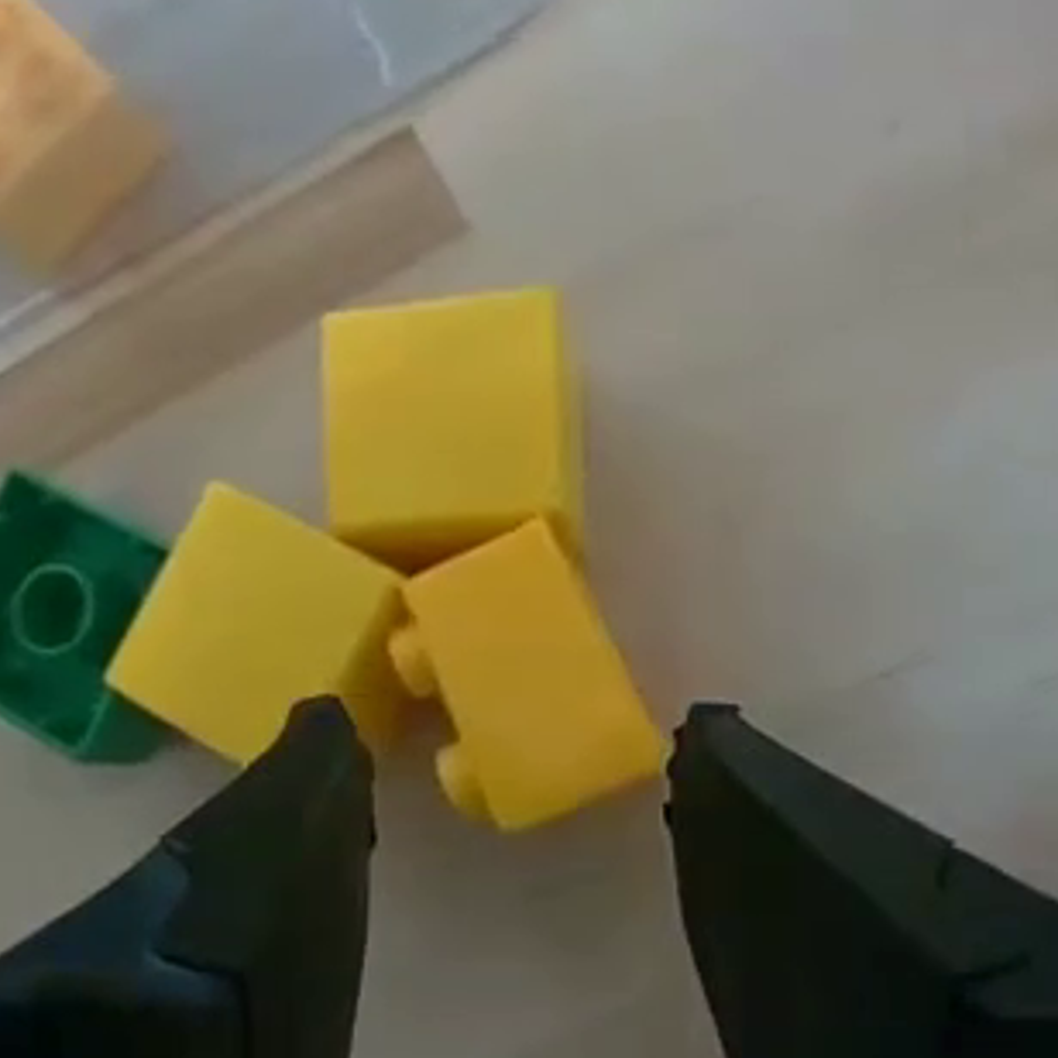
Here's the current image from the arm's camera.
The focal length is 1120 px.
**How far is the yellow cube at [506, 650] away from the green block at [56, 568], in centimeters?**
6.7

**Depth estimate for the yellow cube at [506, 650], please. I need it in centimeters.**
12.9

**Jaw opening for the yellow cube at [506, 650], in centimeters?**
2.0

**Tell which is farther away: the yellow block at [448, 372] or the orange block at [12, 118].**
orange block

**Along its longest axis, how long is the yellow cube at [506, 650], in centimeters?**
3.2

